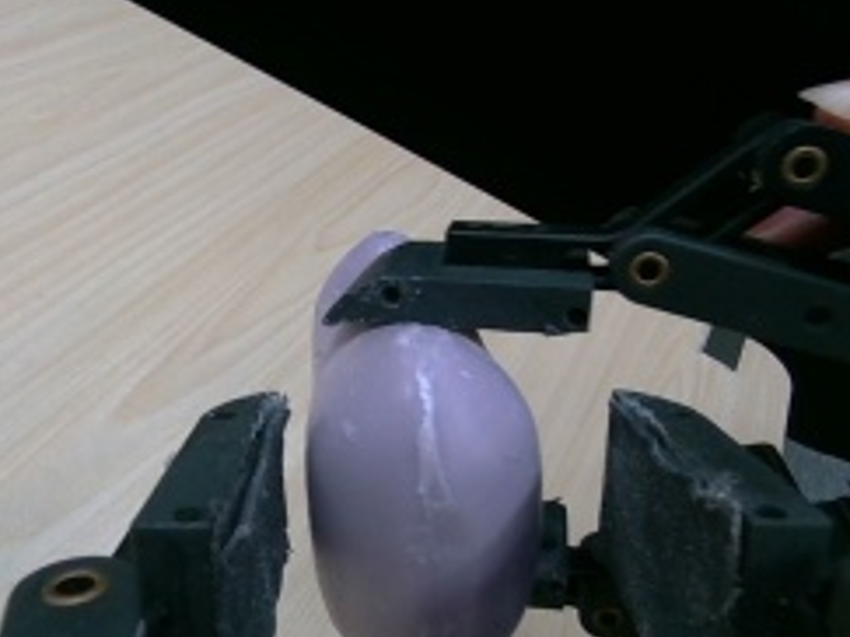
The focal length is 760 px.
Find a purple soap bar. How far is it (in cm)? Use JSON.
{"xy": [421, 432], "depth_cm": 9.7}
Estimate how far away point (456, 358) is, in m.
0.10
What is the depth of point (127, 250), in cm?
34.2
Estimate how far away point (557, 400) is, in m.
0.36
